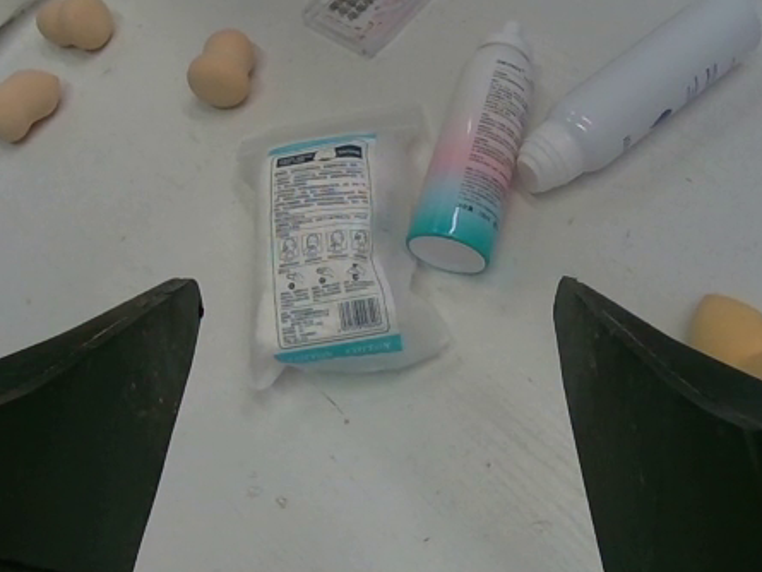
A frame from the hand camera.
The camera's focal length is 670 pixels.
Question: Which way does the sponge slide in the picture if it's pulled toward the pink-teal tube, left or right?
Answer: left

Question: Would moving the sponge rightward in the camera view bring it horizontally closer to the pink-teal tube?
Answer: no

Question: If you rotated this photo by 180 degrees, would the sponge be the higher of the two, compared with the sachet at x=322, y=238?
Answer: yes

